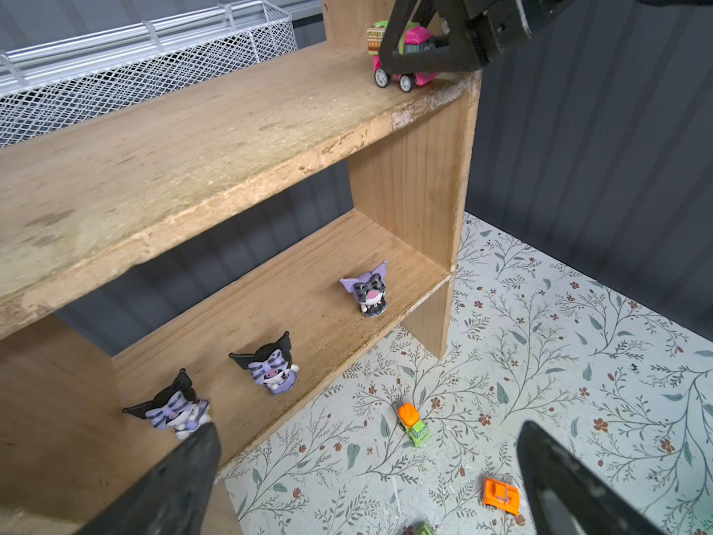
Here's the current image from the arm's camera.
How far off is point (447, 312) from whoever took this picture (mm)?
441 mm

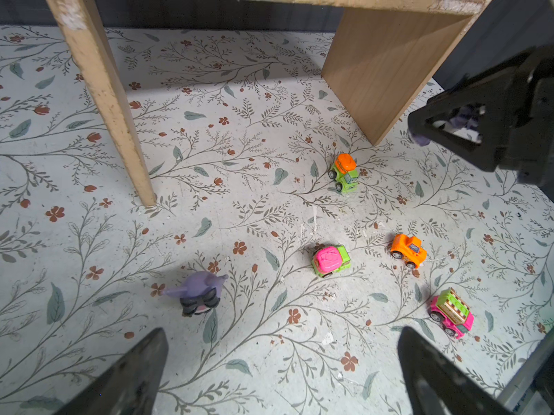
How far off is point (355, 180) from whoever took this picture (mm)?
348 mm

